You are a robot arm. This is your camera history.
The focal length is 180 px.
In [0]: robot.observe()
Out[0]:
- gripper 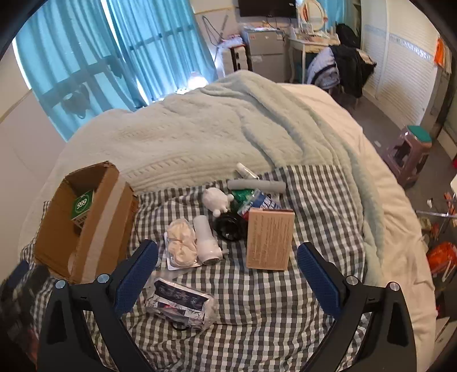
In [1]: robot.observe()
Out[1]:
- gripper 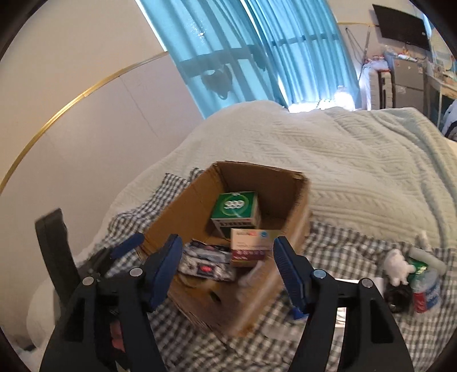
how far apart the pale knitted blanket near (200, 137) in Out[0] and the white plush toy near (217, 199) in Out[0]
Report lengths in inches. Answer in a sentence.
As the crow flies, the pale knitted blanket near (200, 137) in Out[0] to the white plush toy near (217, 199) in Out[0] is 10.0 inches.
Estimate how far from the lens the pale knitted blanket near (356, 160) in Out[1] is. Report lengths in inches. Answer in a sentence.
The pale knitted blanket near (356, 160) in Out[1] has a depth from the camera of 15.8 inches.
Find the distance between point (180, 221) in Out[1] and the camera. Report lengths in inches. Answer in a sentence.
From where the picture was taken, point (180, 221) in Out[1] is about 14.3 inches away.
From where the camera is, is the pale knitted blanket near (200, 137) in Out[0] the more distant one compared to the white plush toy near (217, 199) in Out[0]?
yes
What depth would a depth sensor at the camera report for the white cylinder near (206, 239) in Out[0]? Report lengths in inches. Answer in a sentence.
From the lens, the white cylinder near (206, 239) in Out[0] is about 12.8 inches away.
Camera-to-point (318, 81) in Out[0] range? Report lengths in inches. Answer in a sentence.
From the lens, point (318, 81) in Out[0] is about 53.5 inches away.
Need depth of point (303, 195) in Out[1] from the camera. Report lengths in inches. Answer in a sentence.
The z-distance from the camera to point (303, 195) in Out[1] is 10.1 inches.
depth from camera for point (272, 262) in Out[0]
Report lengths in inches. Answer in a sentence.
Looking through the camera, point (272, 262) in Out[0] is about 10.8 inches away.
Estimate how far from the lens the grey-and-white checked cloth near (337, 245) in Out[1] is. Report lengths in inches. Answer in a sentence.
The estimated depth of the grey-and-white checked cloth near (337, 245) in Out[1] from the camera is 11.4 inches.
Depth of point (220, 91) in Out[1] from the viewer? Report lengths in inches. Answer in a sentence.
The distance between the camera and point (220, 91) in Out[1] comes out to 45.1 inches.
